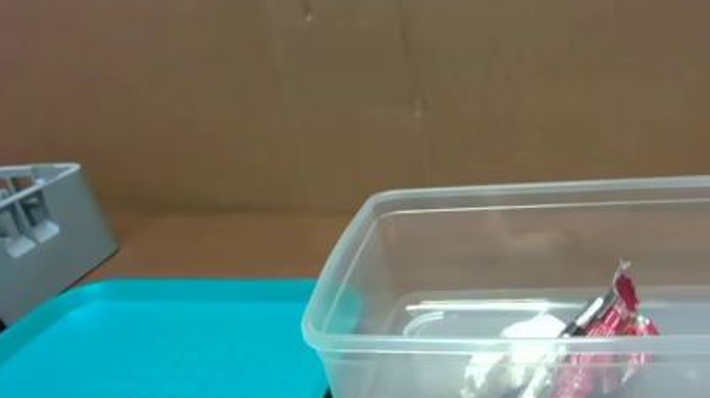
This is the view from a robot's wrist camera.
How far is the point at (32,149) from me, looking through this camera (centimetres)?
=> Around 80.7 centimetres
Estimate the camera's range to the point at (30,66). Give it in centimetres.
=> Around 74.8 centimetres
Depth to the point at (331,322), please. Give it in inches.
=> Around 12.2 inches
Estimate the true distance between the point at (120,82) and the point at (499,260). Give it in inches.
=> Around 20.3 inches
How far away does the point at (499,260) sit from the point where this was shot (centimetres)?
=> Around 42.4 centimetres
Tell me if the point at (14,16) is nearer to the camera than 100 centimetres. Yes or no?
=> Yes
